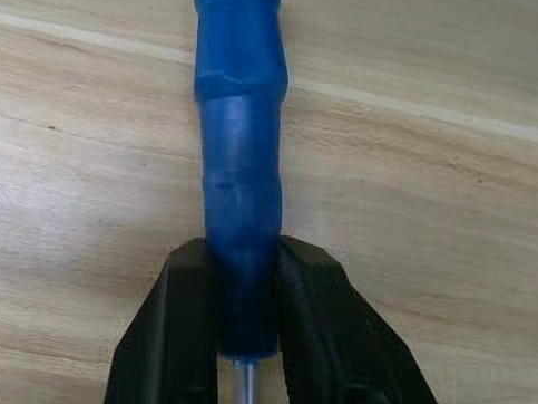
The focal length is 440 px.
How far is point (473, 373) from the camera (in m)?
0.11
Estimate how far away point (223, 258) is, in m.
0.09
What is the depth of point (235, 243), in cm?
9.0
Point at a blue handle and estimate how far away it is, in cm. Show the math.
Pixel: (242, 74)
Edges: (203, 151), (277, 151)
Size in pixels = 277 - 203 = 74 px
Real size ≈ 1.6 cm
Distance from the camera = focal length × real size / size in pixels = 440 × 1.6 / 74 = 9.5 cm
